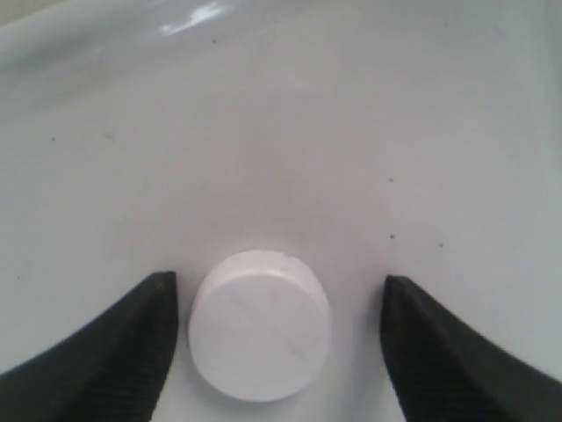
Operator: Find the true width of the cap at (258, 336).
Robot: 3.6 centimeters, roughly.
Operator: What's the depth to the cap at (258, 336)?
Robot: Maybe 11.0 centimeters.
